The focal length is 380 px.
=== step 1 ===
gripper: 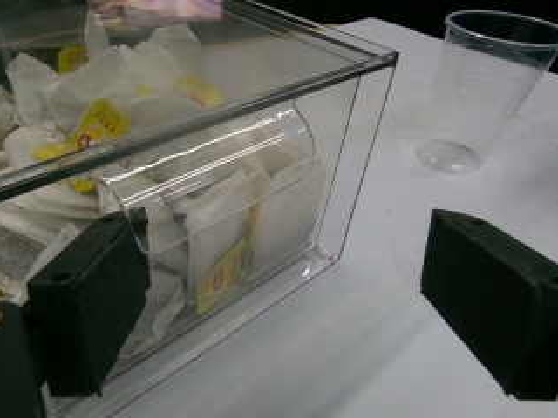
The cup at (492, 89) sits 9.5 inches from the camera.
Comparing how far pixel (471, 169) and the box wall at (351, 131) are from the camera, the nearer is the box wall at (351, 131).
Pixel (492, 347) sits 3.1 inches from the camera.
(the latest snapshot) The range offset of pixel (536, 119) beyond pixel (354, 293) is 6.6 inches.
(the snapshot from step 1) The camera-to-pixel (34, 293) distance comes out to 2.4 inches.
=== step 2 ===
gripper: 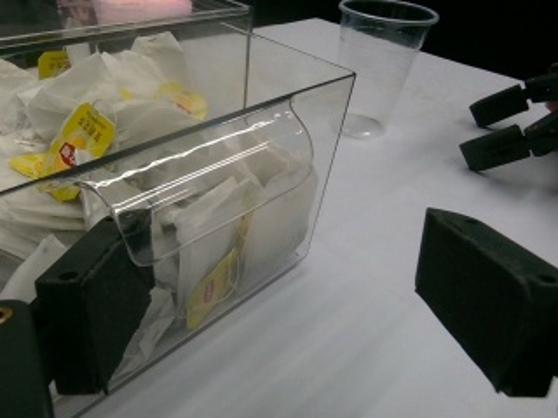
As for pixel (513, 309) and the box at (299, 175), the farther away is the box at (299, 175).
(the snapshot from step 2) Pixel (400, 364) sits 6.7 inches from the camera.
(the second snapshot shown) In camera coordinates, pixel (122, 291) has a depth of 3.0 inches.
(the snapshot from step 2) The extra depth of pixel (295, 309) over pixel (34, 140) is 2.1 inches.
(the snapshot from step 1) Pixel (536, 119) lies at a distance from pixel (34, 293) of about 16.6 inches.
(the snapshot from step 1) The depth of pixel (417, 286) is 8.0 inches.
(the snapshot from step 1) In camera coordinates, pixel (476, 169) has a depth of 11.4 inches.
